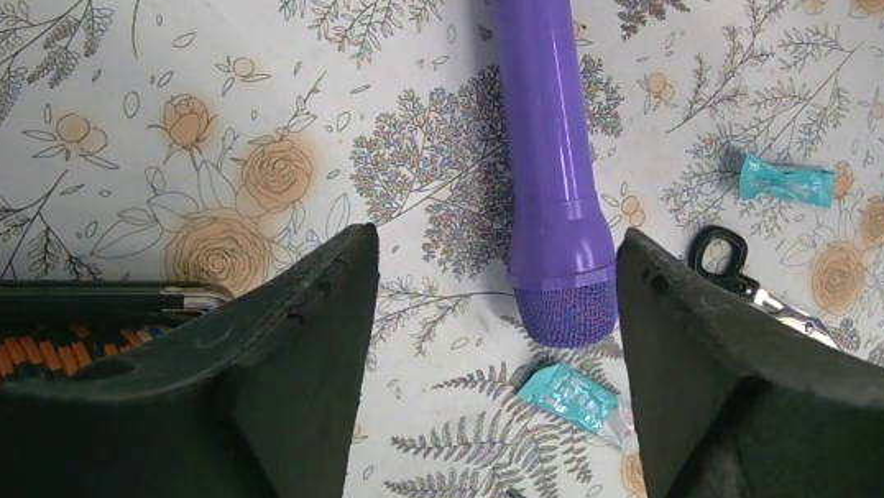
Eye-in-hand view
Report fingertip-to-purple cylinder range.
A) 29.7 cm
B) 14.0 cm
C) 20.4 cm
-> B) 14.0 cm
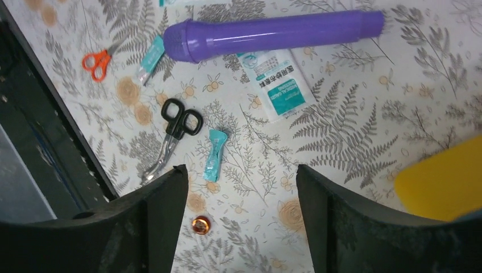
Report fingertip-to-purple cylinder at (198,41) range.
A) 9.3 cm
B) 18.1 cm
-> B) 18.1 cm
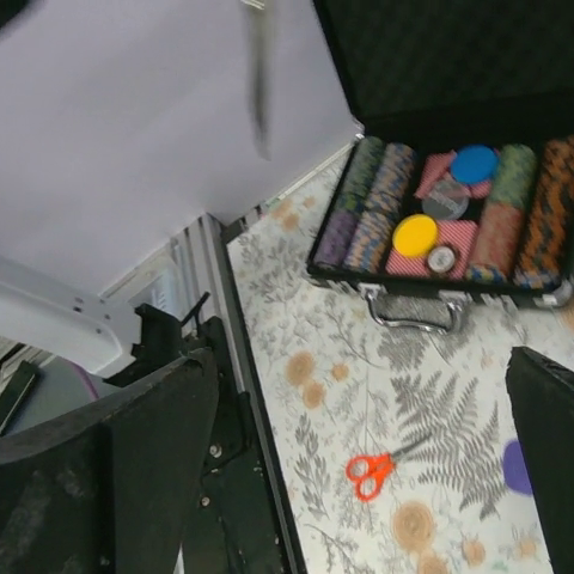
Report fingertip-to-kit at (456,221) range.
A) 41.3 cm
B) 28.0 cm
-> A) 41.3 cm
